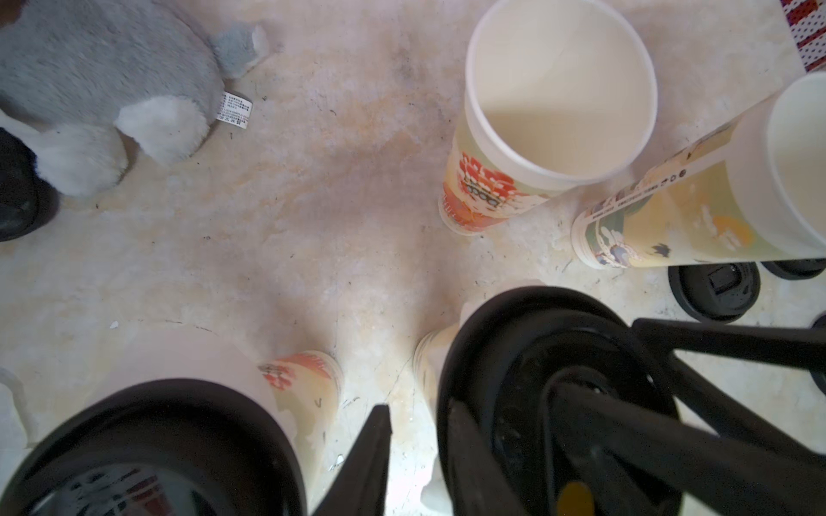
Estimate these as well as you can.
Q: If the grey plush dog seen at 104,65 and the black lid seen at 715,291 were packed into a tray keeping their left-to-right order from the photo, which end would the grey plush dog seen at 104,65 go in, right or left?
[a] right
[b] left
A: b
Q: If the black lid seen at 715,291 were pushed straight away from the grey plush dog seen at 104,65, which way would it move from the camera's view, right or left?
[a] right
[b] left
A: a
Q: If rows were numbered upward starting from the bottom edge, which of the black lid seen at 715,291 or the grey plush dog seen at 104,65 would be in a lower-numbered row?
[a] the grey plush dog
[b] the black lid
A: b
